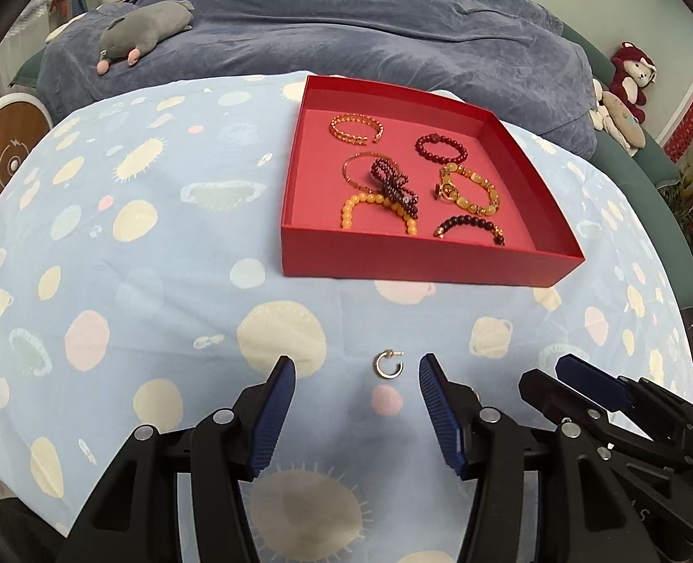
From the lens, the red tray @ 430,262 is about 17.9cm away.
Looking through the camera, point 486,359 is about 18.1cm away.
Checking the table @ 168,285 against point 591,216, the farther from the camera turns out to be point 591,216.
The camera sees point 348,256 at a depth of 17.0cm.
